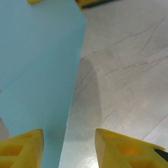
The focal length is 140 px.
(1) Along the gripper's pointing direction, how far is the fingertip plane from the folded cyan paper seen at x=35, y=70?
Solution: 5.6 cm.
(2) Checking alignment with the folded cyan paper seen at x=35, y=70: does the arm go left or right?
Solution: Left.
